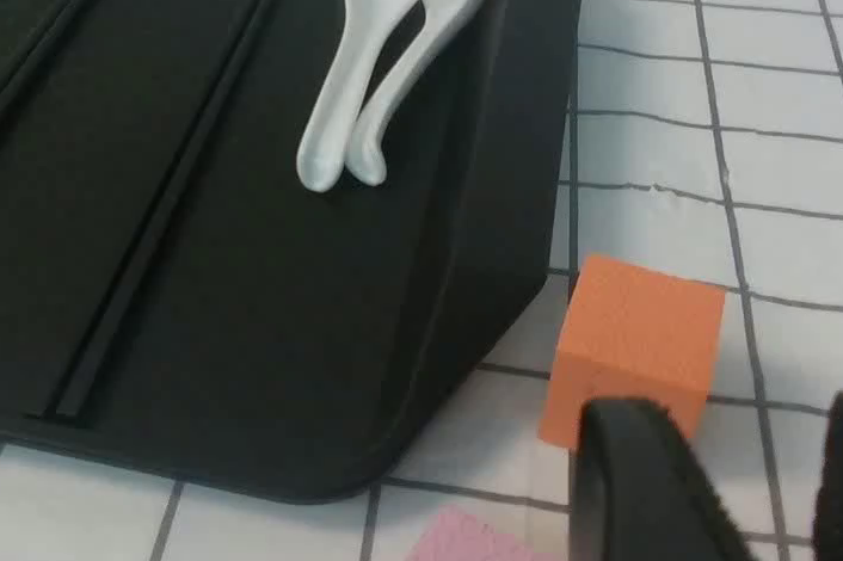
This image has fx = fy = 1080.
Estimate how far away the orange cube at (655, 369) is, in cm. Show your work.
Physical size ≈ 3.1 cm
Edges: (557, 345), (711, 384)
Size in the image = √((711 - 557)² + (384 - 345)²) = 159 px
Depth = focal length × physical size / size in the image = 1080 × 3.1 / 159 = 21.1 cm
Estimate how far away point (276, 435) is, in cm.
27.1
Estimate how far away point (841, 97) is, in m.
0.348
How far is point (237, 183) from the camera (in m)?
0.341
